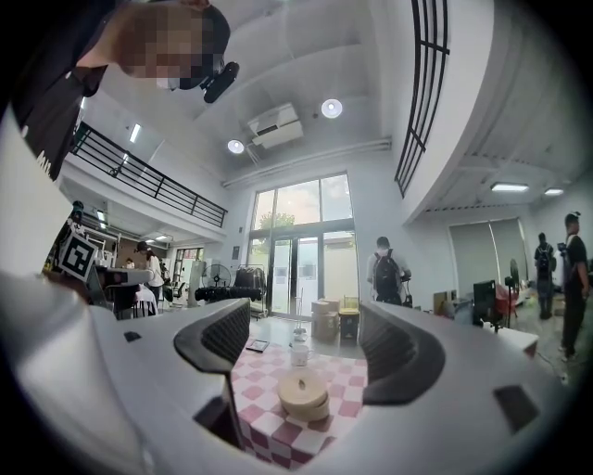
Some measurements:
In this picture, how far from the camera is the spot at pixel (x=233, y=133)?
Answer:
411.7 cm
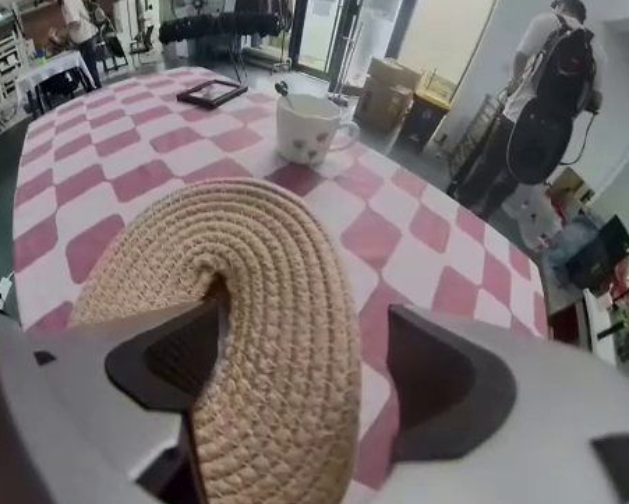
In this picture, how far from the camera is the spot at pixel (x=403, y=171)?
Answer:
36.6 cm
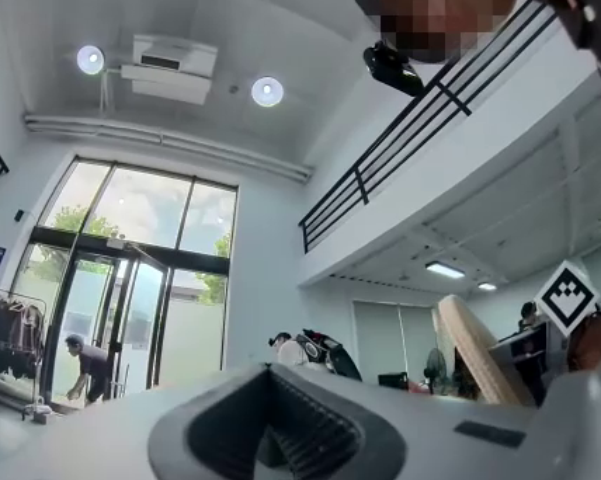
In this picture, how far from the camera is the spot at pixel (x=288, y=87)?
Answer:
383.1 cm
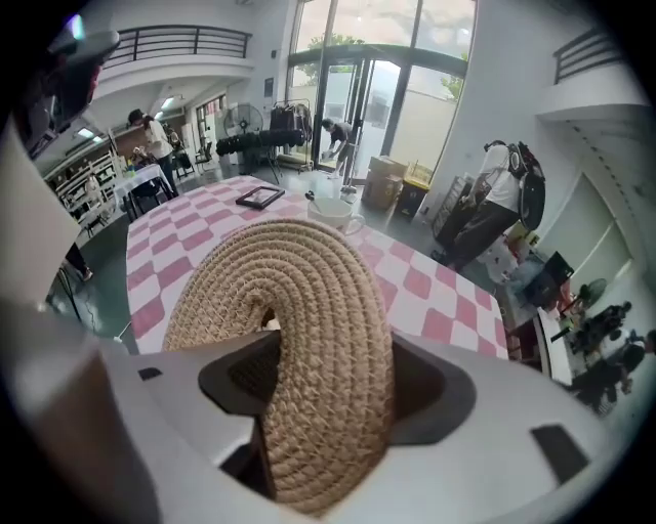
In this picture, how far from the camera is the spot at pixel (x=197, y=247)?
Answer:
29.2 cm
